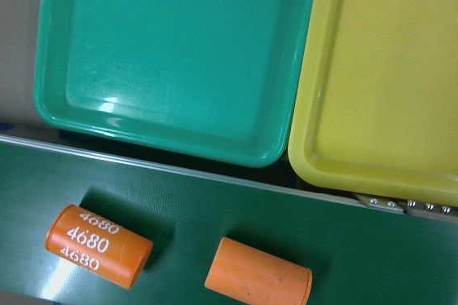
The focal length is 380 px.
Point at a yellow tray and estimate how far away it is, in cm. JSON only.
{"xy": [384, 117], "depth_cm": 36.2}
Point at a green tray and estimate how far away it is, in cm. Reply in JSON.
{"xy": [193, 77], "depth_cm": 37.3}
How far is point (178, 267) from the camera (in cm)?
35.0
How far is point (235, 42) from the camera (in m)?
0.362
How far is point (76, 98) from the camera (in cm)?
38.9
